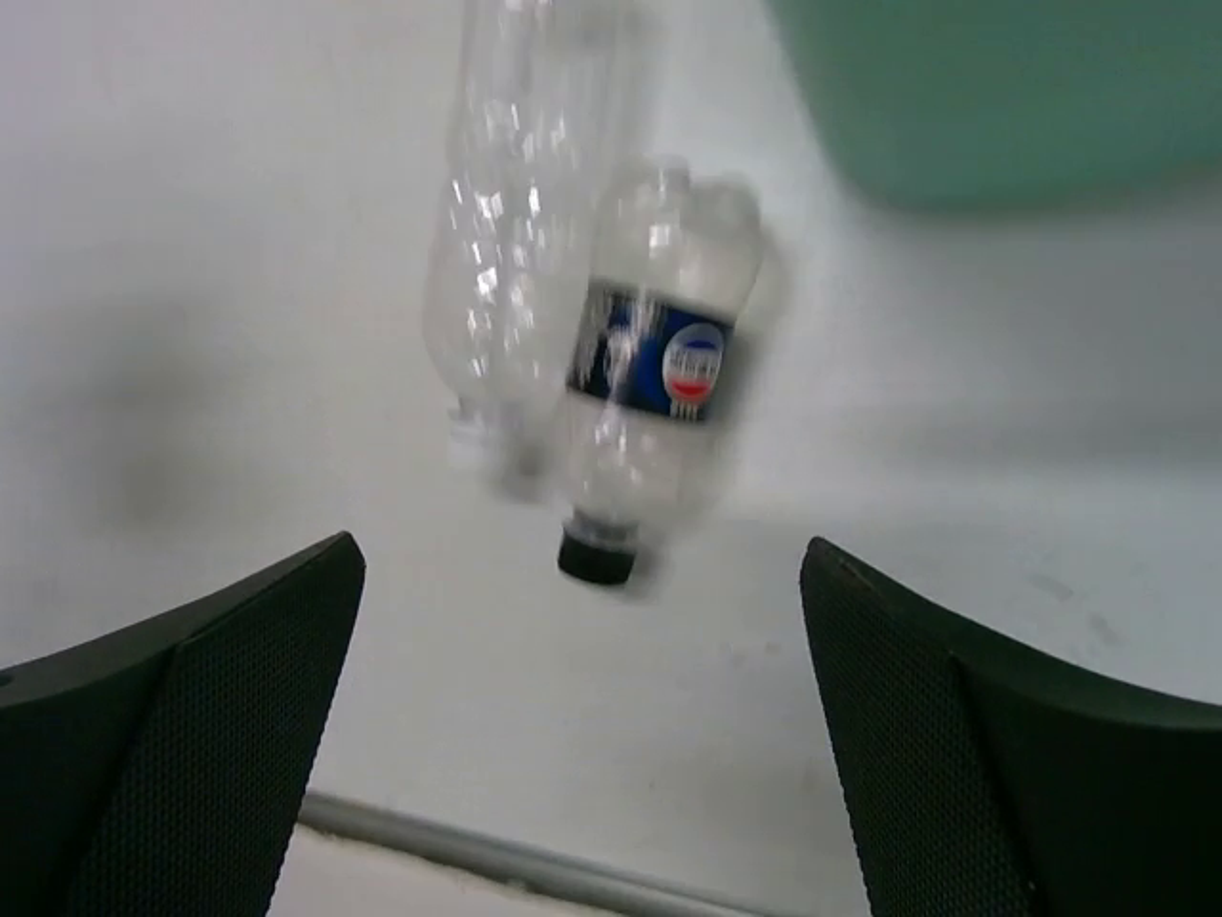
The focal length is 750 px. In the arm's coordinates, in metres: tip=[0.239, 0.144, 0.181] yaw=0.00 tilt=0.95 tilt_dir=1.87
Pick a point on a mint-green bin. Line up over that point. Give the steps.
Mint-green bin: at (948, 104)
Where the gripper would land: (750, 515)
Error right in the image ~ 0.069 m
Error up in the image ~ 0.110 m
Image right, in the arm's axes = (cos(yaw), sin(yaw)) = (cos(0.00), sin(0.00)) = (1.000, 0.000)
Image up, in the arm's axes = (-sin(yaw), cos(yaw)) = (0.000, 1.000)
Move = error right * image right + error up * image up = 0.069 * (1.000, 0.000) + 0.110 * (0.000, 1.000) = (0.069, 0.110) m
Target = tip + move = (0.239, 0.144) + (0.069, 0.110) = (0.308, 0.254) m
Length of the move = sqrt(0.069**2 + 0.110**2) = 0.130 m
Already lined up (within 0.02 m)? 0.130 >= 0.02, so no
